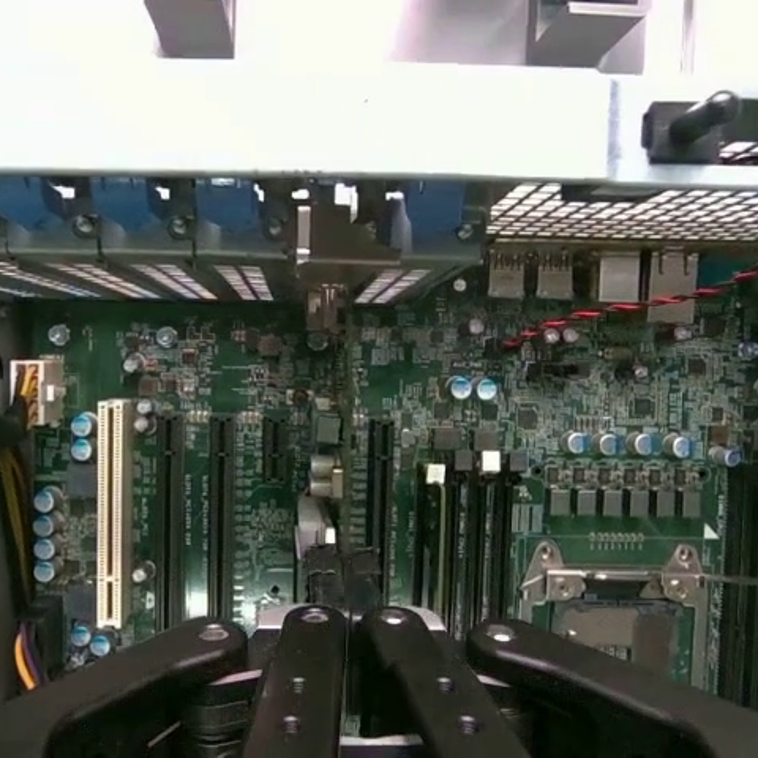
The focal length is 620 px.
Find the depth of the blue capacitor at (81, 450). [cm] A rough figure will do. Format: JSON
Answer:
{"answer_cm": 24}
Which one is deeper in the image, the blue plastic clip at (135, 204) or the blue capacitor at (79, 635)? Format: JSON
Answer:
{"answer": "blue capacitor"}
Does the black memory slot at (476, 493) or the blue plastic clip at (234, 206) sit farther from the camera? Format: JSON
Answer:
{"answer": "black memory slot"}
